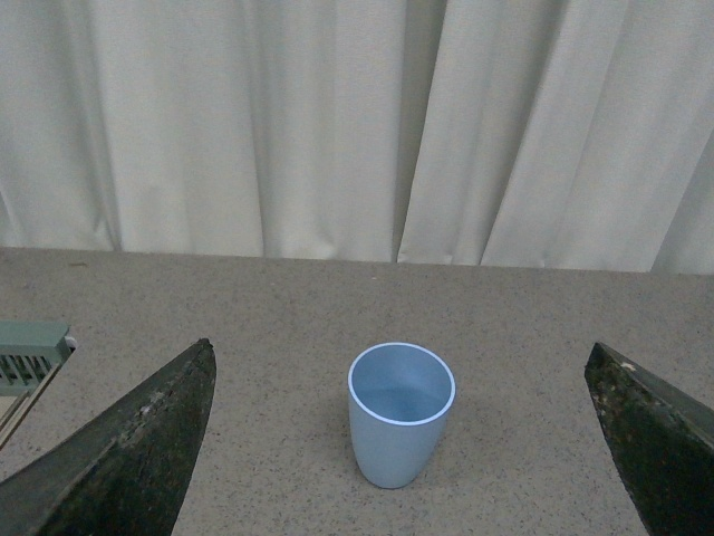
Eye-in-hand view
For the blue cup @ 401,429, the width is seven centimetres.
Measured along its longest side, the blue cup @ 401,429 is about twelve centimetres.
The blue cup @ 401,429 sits thirty centimetres from the camera.
